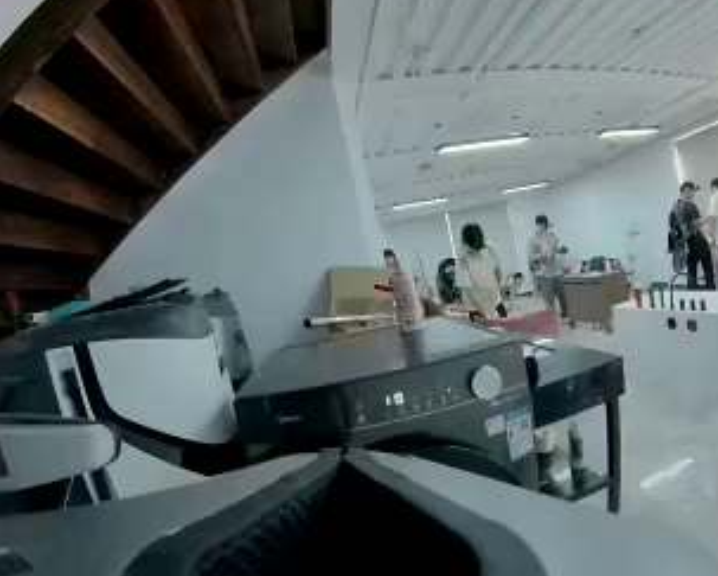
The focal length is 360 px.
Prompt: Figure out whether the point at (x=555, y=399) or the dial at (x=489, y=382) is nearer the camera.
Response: That would be the dial at (x=489, y=382).

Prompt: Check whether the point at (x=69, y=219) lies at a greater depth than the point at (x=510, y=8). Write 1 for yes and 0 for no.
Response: 0

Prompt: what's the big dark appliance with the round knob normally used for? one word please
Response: laundry

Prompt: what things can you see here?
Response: there's a washing machine, a bottle on top of it, a wooden staircase, a dark table, ceiling lights and some people.

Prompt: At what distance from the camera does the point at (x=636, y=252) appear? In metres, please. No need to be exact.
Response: Depth: 4.3 metres.

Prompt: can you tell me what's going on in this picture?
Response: it's a wide view of a bright white room with a dark front-loading washing machine under a wooden staircase and several people standing around in the background.

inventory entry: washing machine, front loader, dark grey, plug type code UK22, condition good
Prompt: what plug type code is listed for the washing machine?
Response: the plug type code listed is UK22.

